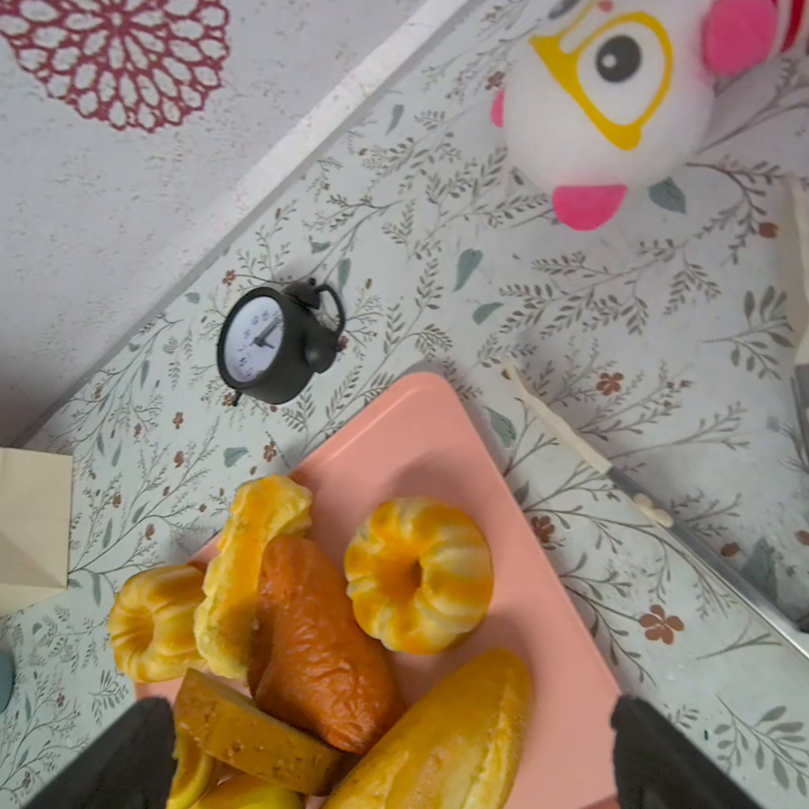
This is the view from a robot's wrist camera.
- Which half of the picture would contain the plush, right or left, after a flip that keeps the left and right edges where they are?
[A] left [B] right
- B
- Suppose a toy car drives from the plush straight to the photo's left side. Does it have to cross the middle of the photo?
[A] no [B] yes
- B
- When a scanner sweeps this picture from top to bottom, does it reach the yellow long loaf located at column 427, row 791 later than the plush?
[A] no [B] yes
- B
